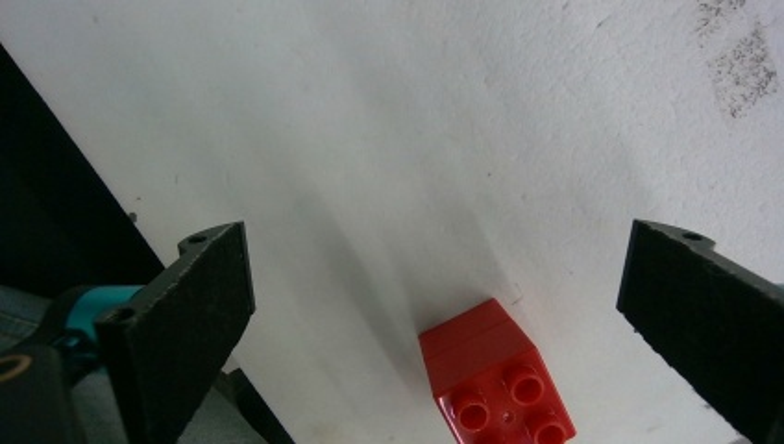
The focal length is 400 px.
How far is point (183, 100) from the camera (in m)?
0.128
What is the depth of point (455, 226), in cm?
14.0
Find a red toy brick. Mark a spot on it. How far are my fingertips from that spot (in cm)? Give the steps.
Where the fingertips would meet: at (423, 245), depth: about 11.2 cm
Red toy brick: at (494, 383), depth: about 10.9 cm
Ahead = object depth - fingertip depth = 10.9 - 11.2 = -0.3 cm
Right of the fingertips: about 1.9 cm
Down from the fingertips: about 3.8 cm
Straight-line distance = sqrt(ahead^2 + right^2 + down^2) = sqrt((-0.3)^2 + 1.9^2 + 3.8^2) = 4.3 cm
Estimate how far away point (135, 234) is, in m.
0.136
